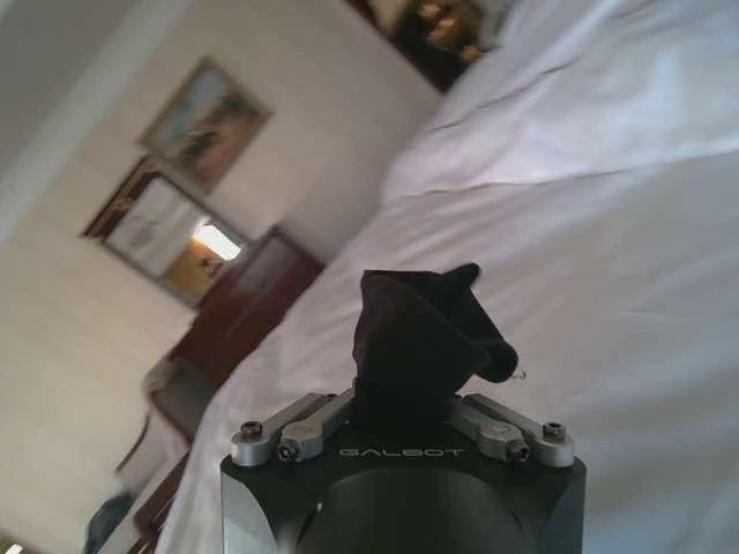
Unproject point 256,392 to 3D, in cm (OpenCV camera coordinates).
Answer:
(-25.7, 27.0, 108.1)

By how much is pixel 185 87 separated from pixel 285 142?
79.9 centimetres

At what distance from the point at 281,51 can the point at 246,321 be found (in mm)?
1978

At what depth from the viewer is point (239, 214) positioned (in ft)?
11.194

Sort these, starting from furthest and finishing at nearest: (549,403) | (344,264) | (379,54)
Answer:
(379,54), (344,264), (549,403)

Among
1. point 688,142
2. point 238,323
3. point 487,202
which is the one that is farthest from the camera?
point 238,323

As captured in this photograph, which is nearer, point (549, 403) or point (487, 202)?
point (549, 403)

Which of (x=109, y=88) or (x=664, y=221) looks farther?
(x=109, y=88)

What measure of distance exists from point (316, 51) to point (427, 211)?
9.479ft

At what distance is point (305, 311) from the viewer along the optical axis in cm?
130.7

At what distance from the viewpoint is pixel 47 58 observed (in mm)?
2645

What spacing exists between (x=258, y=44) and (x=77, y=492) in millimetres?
3709

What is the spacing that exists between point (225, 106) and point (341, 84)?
2.842 feet

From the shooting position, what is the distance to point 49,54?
8.660ft

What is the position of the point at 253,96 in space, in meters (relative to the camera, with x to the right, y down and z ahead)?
(-0.812, -1.353, 3.301)

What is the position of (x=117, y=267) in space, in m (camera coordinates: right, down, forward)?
(-1.839, -0.099, 3.345)

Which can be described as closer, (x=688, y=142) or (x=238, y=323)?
(x=688, y=142)

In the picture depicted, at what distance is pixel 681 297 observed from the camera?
0.284 m

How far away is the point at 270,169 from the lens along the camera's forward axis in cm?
339.6

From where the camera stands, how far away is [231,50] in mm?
3236

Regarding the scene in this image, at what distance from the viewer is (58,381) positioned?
11.159ft

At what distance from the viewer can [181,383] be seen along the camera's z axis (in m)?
3.113

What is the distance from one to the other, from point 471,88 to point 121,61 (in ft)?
9.836
